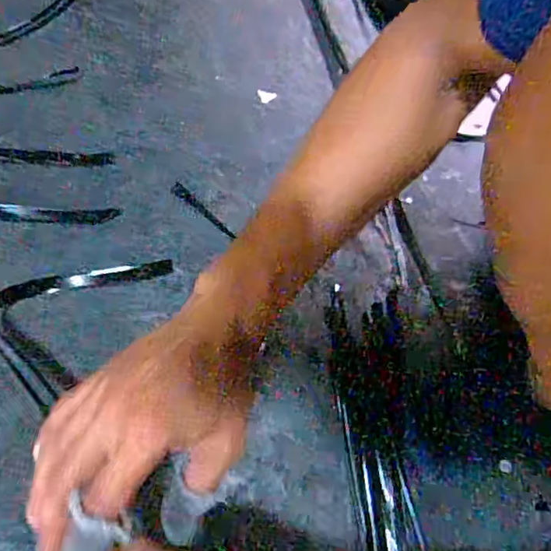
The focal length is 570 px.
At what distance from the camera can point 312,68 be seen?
663mm

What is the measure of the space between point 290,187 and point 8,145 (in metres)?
0.309

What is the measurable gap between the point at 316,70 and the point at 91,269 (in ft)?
1.109

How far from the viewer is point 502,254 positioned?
46.6 centimetres

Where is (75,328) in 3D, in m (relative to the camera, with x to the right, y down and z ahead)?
(-0.203, 0.053, 0.547)

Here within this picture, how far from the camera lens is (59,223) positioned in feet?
1.883

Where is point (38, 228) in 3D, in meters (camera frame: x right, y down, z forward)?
(-0.251, -0.049, 0.569)

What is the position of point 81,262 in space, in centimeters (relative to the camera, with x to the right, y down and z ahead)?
(-20.2, -1.3, 56.4)

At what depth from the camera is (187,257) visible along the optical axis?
58.8 cm

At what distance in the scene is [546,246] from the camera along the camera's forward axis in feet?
1.485

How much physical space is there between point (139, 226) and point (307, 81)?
0.833 ft

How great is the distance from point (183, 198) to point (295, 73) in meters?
0.193

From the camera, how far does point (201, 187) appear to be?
616 millimetres

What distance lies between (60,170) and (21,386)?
0.228 metres

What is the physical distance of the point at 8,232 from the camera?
1.862 ft

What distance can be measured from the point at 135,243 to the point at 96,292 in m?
0.065

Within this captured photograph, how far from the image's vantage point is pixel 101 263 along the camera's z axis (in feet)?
1.868

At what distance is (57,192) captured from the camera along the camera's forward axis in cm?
58.5

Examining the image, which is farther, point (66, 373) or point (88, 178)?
point (88, 178)
